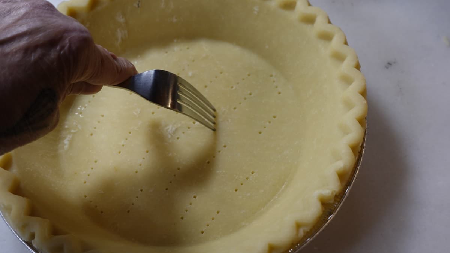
Prompt: What's the camera's distance to the silver fork @ (x=171, y=94)? (in centimeters)
Response: 32.5 cm or so.

Prompt: Give your best guess for how wide the silver fork @ (x=171, y=94) is. (in centimeters)
Response: Maybe 2.4 cm.

